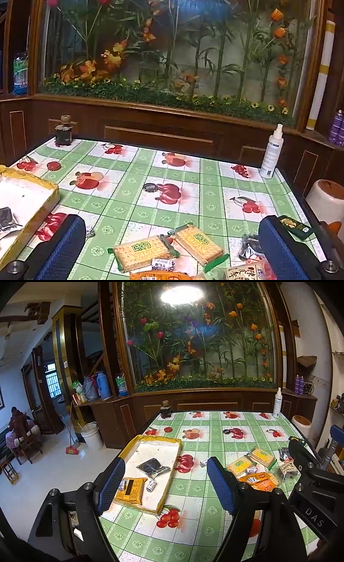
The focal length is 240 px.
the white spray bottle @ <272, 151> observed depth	68.2 centimetres
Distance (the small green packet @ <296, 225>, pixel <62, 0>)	170.9 centimetres
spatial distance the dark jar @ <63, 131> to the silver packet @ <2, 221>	42.8 centimetres
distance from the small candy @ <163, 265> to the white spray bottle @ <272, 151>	49.3 centimetres
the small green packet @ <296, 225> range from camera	47.5 centimetres
